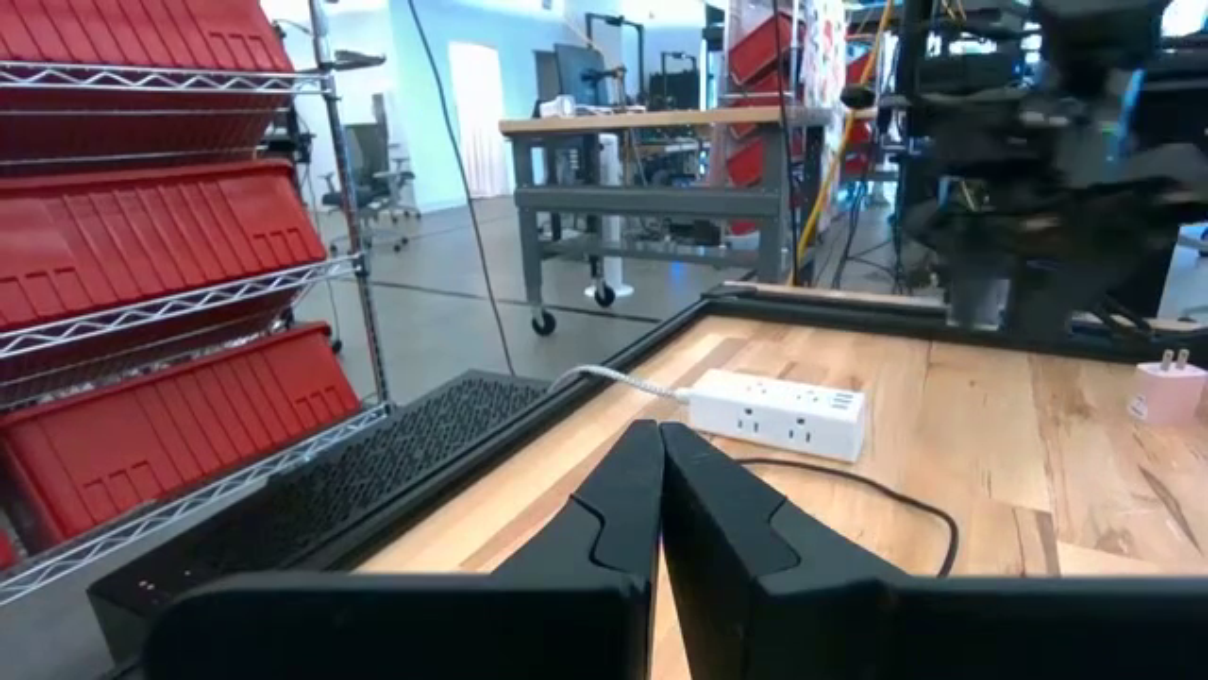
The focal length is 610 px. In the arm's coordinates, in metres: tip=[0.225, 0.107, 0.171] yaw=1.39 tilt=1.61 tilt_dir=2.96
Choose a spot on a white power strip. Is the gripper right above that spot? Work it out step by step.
White power strip: at (778, 412)
Where the gripper would land: below the image
Gap right in the image ~ 0.109 m
Gap up in the image ~ 0.327 m
Image right, in the arm's axes = (cos(yaw), sin(yaw)) = (cos(1.39), sin(1.39)) = (0.180, 0.984)
Image up, in the arm's axes = (-sin(yaw), cos(yaw)) = (-0.984, 0.180)
Move = gap right * image right + gap up * image up = 0.109 * (0.180, 0.984) + 0.327 * (-0.984, 0.180) = (-0.302, 0.166) m
Target = tip + move = (0.225, 0.107) + (-0.302, 0.166) = (-0.077, 0.273) m
Distance to move = sqrt((-0.302)**2 + 0.166**2) = 0.345 m
Lined up (within 0.02 m)? 0.345 >= 0.02, so no
